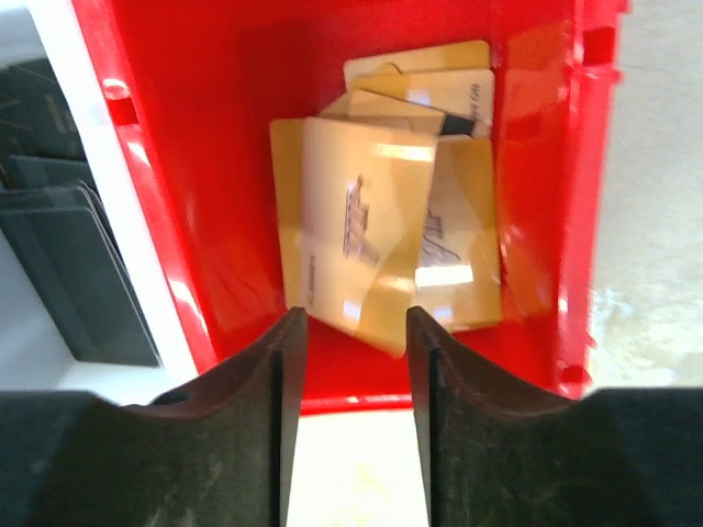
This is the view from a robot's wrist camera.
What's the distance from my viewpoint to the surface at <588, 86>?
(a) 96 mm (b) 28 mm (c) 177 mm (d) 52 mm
(a) 96 mm
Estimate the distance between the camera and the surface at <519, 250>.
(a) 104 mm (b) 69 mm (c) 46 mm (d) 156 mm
(d) 156 mm
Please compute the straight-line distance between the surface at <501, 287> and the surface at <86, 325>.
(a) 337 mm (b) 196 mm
(b) 196 mm
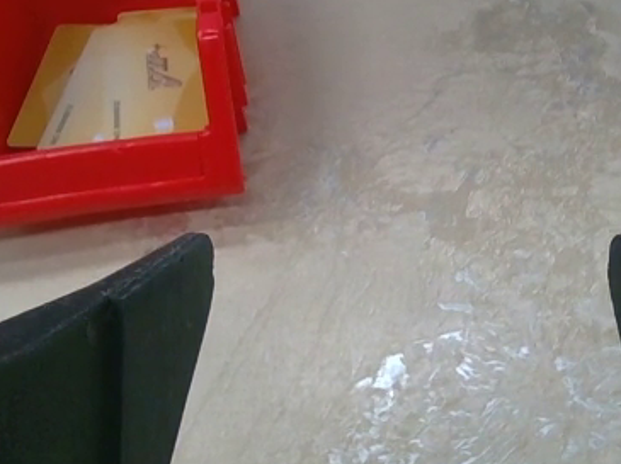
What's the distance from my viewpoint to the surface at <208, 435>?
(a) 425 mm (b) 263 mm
(b) 263 mm
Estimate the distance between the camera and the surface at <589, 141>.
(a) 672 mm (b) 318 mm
(b) 318 mm
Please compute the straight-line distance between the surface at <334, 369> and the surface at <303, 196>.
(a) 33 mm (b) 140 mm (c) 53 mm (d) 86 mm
(d) 86 mm
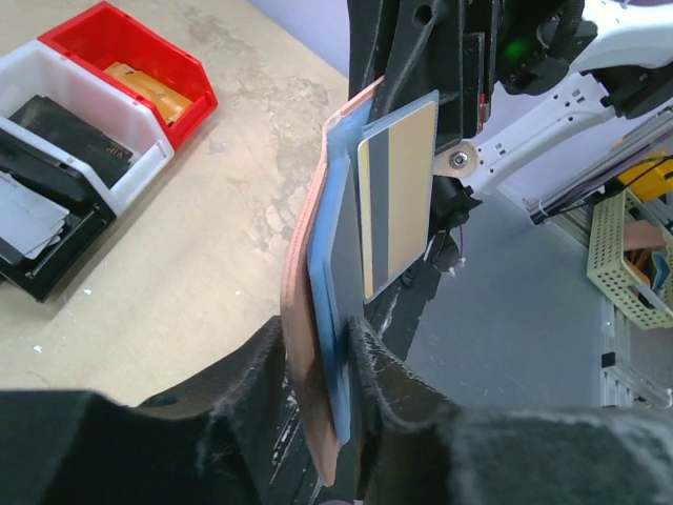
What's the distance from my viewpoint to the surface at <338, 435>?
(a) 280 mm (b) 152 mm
(b) 152 mm
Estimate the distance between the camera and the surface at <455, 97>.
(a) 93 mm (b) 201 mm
(b) 201 mm
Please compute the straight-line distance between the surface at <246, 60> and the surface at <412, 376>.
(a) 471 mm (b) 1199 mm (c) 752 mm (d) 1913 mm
(c) 752 mm
